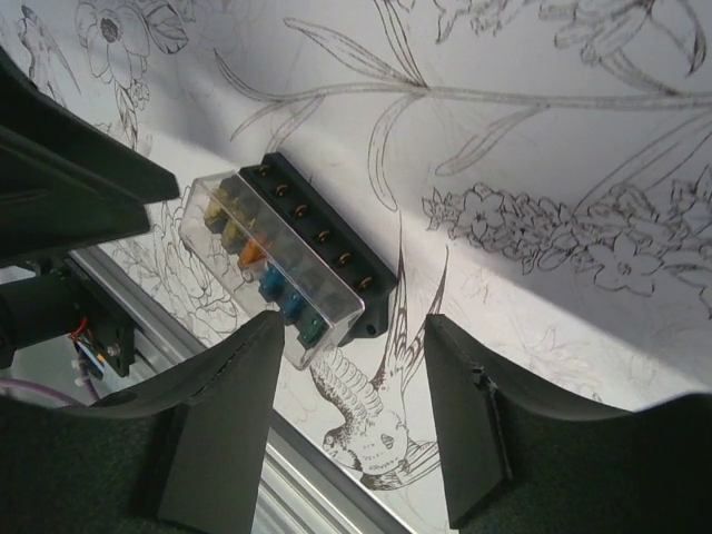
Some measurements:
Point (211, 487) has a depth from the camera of 3.2 inches.
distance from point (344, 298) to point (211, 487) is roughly 4.3 inches
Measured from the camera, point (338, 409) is 9.8 inches away.
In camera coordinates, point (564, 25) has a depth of 5.3 inches.
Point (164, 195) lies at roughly 9.0 inches from the camera.
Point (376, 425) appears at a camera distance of 9.2 inches.
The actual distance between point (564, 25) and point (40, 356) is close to 22.0 inches.
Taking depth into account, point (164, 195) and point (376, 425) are 6.5 inches apart.
